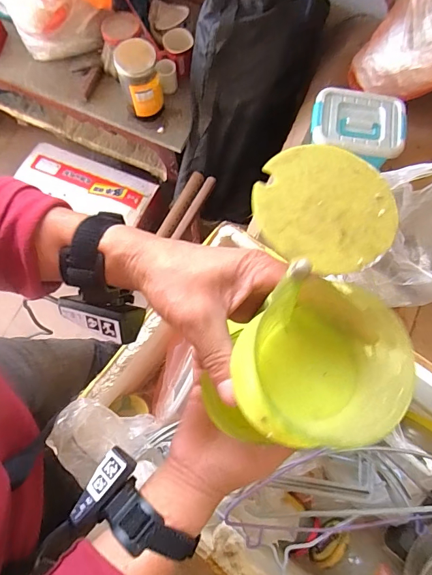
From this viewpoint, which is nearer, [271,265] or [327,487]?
[271,265]

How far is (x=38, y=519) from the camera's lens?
437 mm

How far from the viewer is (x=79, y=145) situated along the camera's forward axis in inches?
52.45

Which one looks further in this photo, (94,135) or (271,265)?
(94,135)

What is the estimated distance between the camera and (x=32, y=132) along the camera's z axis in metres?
1.370

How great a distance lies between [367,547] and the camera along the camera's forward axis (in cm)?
59.7

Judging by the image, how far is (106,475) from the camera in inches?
13.85

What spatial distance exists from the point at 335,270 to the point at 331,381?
0.068 meters

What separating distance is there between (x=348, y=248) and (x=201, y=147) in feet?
2.895

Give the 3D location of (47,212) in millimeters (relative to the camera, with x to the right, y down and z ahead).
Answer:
(-126, -56, 288)

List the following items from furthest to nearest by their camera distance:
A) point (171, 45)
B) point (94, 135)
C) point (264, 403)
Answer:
point (94, 135)
point (171, 45)
point (264, 403)

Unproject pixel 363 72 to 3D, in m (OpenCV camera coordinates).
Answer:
(0.328, -0.480, 0.861)

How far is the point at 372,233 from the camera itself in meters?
0.217

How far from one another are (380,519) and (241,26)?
35.81 inches

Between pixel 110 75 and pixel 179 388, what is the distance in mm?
860

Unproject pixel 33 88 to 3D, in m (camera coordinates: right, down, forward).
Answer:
(-0.497, -0.541, 1.053)

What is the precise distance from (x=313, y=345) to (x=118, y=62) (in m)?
0.885

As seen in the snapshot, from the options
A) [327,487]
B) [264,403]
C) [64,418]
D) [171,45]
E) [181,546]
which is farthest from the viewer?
[171,45]

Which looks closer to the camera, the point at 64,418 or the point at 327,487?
the point at 64,418

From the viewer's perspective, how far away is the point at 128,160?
129.8 centimetres

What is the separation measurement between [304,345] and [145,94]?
2.842 feet

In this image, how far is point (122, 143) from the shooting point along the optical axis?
131.1 centimetres

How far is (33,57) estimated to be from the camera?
103.7cm
